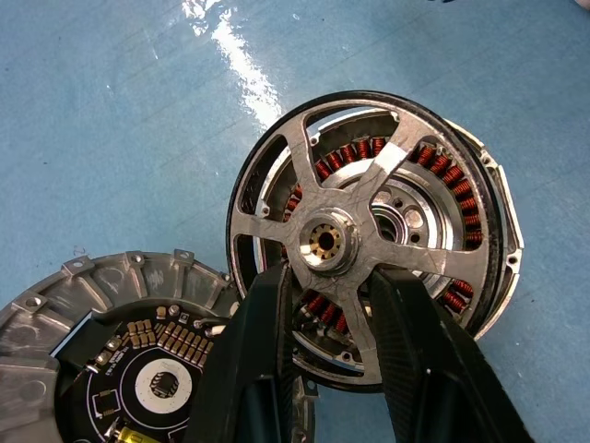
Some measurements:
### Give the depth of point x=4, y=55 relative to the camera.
24.6 cm.

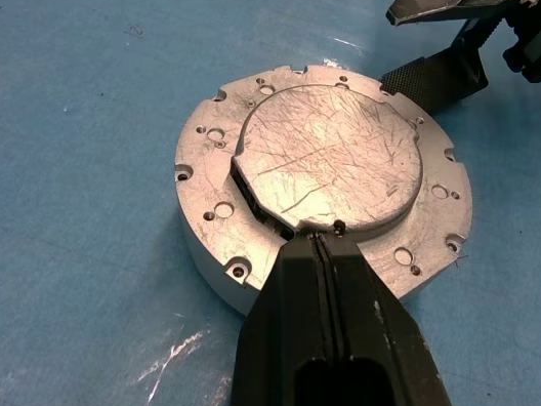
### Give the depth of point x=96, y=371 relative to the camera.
11.9 cm.

